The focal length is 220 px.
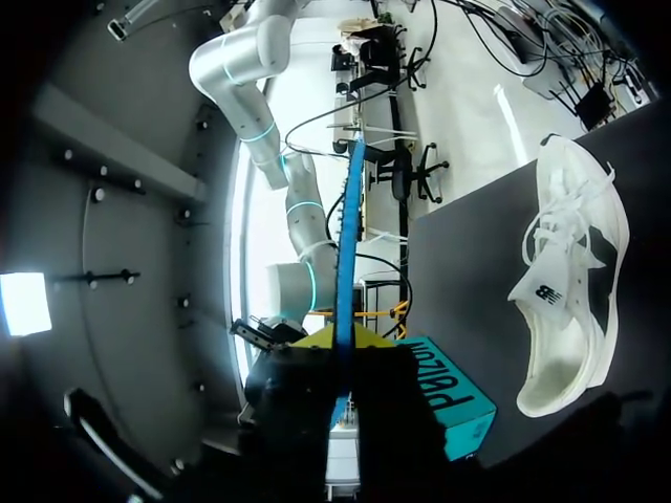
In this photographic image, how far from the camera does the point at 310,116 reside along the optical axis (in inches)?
126.23

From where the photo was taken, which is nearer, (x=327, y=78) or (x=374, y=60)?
(x=374, y=60)

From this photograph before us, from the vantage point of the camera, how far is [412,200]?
2.931 metres

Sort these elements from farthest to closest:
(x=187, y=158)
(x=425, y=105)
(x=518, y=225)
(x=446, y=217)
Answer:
(x=187, y=158) > (x=425, y=105) > (x=446, y=217) > (x=518, y=225)

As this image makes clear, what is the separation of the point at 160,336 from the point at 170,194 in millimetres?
1992

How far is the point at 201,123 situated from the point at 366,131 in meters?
2.804

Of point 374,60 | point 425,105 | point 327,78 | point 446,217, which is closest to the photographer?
point 446,217

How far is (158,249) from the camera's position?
2.269 meters

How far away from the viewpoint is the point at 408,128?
2.875 meters

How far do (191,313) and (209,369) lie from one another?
3.569ft

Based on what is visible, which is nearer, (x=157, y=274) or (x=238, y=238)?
(x=157, y=274)

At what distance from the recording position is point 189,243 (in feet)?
9.696

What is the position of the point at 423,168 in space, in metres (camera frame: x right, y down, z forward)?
(0.882, -0.839, 2.145)

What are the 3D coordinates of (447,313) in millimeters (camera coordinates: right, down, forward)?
(280, 177, 515)

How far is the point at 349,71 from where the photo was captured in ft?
10.278

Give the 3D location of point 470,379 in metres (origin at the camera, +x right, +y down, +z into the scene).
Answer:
(0.277, 0.285, 0.349)

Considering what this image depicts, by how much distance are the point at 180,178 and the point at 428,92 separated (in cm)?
329.9

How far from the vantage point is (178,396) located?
210.6cm

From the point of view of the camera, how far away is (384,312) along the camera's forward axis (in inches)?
99.43

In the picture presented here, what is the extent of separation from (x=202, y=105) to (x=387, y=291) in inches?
175.13

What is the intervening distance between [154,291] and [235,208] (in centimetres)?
173.9

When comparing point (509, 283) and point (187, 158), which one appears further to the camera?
point (187, 158)

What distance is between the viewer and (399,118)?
3.211 metres
